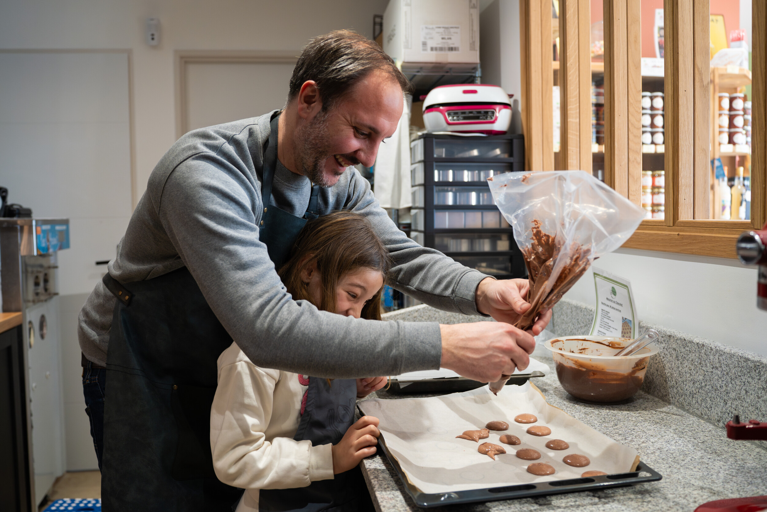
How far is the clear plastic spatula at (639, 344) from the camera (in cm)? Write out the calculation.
Opposite edges: (616, 356), (655, 330)
True span ≈ 9.7 cm
Apparent span = sqrt((655 - 616)^2 + (356 - 330)^2) = 47 px
Focal length ≈ 550 px
Distance from the camera = focal length * true span / apparent span = 550 * 9.7 / 47 = 113.5 cm
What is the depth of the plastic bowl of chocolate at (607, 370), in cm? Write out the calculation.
Opposite edges: (544, 345), (657, 350)
True span ≈ 23.3 cm
Apparent span = sqrt((657 - 544)^2 + (350 - 345)^2) = 113 px
Distance from the camera = focal length * true span / apparent span = 550 * 23.3 / 113 = 113.4 cm
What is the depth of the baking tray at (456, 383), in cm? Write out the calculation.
Opposite edges: (388, 384), (543, 375)
True span ≈ 35.0 cm
Apparent span = sqrt((543 - 388)^2 + (384 - 375)^2) = 155 px
Distance from the camera = focal length * true span / apparent span = 550 * 35.0 / 155 = 124.2 cm
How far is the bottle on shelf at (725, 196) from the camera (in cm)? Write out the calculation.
Opposite edges: (723, 167), (726, 219)
True span ≈ 25.2 cm
Apparent span = sqrt((726 - 723)^2 + (219 - 167)^2) = 52 px
Distance from the camera = focal length * true span / apparent span = 550 * 25.2 / 52 = 266.5 cm
